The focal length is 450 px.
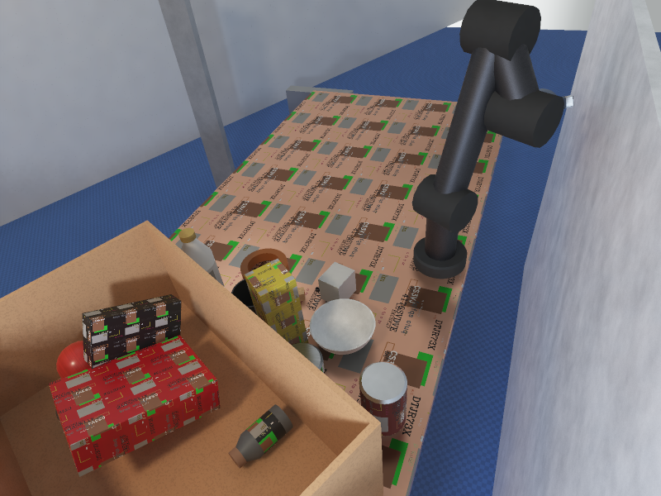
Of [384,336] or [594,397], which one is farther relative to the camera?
[384,336]

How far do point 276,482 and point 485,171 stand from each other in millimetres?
973

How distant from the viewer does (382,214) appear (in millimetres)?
1180

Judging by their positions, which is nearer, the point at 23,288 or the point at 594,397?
the point at 594,397

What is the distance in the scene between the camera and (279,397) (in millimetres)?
803

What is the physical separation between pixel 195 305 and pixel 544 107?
0.734 meters

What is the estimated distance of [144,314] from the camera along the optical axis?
0.794 metres

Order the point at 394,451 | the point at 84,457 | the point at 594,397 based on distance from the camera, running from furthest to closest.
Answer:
1. the point at 394,451
2. the point at 84,457
3. the point at 594,397

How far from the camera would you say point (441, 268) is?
0.970 metres

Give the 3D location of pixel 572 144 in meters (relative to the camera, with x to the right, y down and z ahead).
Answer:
(0.610, -0.262, 1.143)

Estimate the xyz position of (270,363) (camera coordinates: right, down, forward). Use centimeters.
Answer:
(-9.6, 18.5, 72.5)

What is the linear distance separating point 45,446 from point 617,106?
1076 mm

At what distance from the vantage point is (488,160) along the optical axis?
4.337 ft

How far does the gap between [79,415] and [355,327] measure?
492 millimetres

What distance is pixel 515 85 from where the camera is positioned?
75.3 cm

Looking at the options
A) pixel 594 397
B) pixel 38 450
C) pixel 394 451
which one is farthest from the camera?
pixel 38 450

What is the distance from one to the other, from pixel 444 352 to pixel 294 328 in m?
0.285

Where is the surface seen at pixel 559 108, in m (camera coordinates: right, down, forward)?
(0.387, -0.235, 0.764)

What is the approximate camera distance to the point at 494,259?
204.0 cm

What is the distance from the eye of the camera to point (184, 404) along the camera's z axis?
709 millimetres

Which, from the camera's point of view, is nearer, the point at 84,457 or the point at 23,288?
the point at 84,457

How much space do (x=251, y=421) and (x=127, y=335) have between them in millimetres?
260

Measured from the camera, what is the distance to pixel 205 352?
0.899 metres
